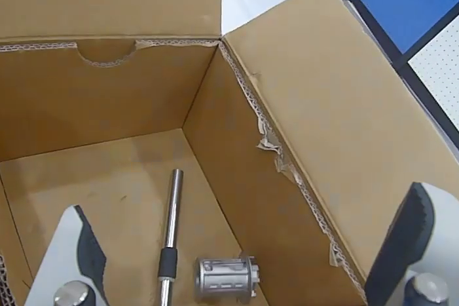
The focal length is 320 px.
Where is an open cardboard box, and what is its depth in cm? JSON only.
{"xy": [64, 101], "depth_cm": 28.7}
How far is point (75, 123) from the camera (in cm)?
32.2
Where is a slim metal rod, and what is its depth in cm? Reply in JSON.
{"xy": [168, 253], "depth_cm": 33.2}
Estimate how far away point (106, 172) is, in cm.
36.3
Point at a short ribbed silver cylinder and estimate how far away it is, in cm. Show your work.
Location: (227, 281)
Endpoints: (194, 280), (259, 280)
Size in the image = 259 − 194 = 65 px
Real size ≈ 6.9 cm
Depth = focal length × real size ÷ size in the image = 320 × 6.9 ÷ 65 = 34.0 cm
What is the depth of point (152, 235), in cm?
35.5
